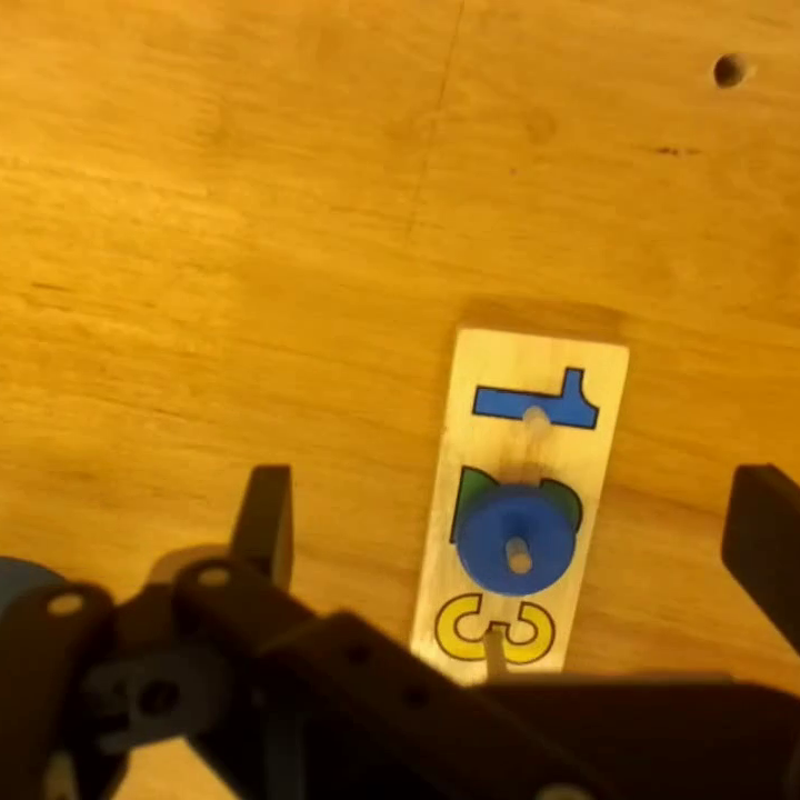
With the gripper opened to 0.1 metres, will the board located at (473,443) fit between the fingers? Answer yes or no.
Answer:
Yes.
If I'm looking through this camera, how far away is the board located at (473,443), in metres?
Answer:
Its depth is about 0.265 metres.
